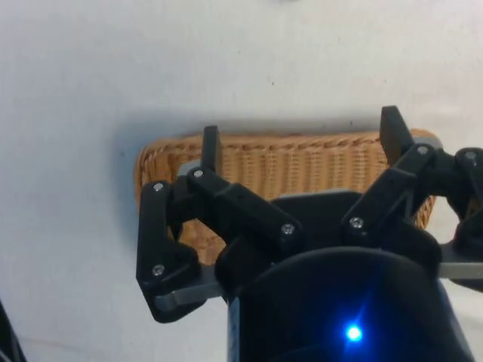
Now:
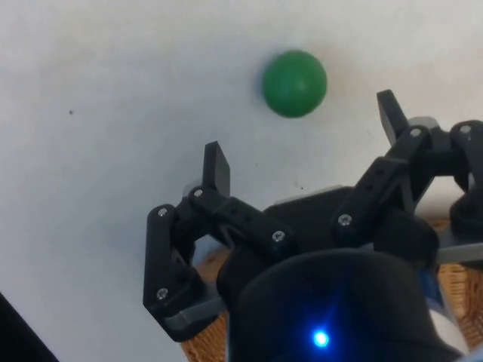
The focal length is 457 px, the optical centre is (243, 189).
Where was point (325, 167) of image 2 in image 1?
[297, 67]
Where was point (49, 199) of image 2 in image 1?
[29, 53]
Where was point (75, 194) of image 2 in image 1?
[58, 52]
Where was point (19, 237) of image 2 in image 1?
out of view
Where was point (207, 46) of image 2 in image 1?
out of view
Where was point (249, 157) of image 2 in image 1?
[235, 45]
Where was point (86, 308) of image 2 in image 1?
[30, 188]
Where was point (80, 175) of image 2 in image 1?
[69, 32]
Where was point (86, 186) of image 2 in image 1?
[72, 46]
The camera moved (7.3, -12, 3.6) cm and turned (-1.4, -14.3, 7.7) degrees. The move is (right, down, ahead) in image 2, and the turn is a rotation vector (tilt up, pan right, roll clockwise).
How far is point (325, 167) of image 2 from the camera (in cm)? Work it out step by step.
Match in image 1: (297, 67)
Lens distortion: small
Without the rotation = (297, 67) rotated by (1.4, 14.3, -7.7) degrees = (400, 33)
Shift in y = 33 - 167 = -134 px
Pixels from centre = 33 - 189 = -156 px
Depth = (focal length * move down - pixels from centre * move ahead) / shift = (457 * (-12) - (-156) * 3.6) / (-134) = (-5484 - (-561.6)) / (-134) = -4922.4 / (-134) = 36.7 cm
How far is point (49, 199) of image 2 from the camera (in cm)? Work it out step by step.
Match in image 1: (29, 53)
Lens distortion: small
Without the rotation = (29, 53) rotated by (1.4, 14.3, -7.7) degrees = (139, 73)
Shift in y = 73 - 199 = -126 px
Pixels from centre = 73 - 189 = -116 px
Depth = (focal length * move down - pixels from centre * move ahead) / shift = (457 * (-12) - (-116) * 3.6) / (-126) = (-5484 - (-417.6)) / (-126) = -5066.4 / (-126) = 40.2 cm
